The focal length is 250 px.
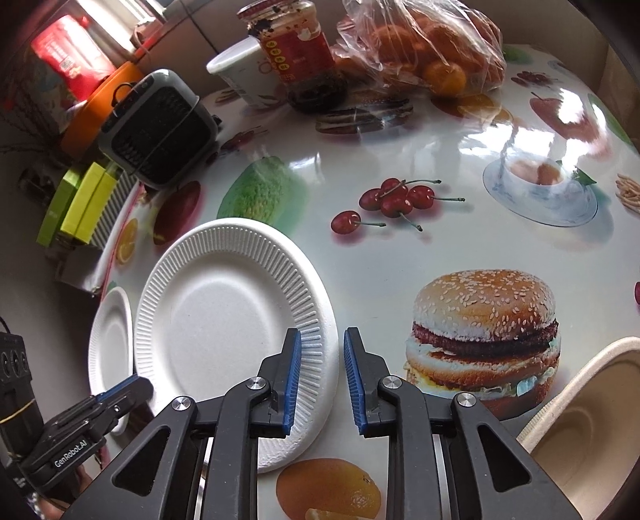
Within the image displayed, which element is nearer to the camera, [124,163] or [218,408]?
[218,408]

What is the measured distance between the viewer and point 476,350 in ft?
0.338

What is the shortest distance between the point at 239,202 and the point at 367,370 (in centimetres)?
17.4

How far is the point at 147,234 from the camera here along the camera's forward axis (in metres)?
0.253

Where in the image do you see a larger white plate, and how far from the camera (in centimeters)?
(112,332), 21.7 centimeters

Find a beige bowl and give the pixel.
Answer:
(579, 431)

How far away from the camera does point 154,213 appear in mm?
263

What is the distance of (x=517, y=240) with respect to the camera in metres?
0.111

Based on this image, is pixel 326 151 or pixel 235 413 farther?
pixel 326 151

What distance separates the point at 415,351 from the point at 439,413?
5.2 centimetres

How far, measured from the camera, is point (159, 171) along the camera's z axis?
229 mm

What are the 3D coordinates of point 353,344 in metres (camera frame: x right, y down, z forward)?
(0.014, 0.031, 0.103)

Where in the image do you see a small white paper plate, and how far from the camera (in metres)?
[232, 332], 0.151 metres

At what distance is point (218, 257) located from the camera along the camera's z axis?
16.5 centimetres

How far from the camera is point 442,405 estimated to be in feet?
0.222

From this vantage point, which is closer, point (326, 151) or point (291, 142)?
point (326, 151)

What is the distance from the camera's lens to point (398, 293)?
0.423 ft

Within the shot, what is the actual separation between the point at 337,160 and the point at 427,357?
151 millimetres

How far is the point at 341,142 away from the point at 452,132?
9.3cm

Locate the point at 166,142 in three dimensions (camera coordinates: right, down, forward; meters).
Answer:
(-0.172, -0.145, 0.208)
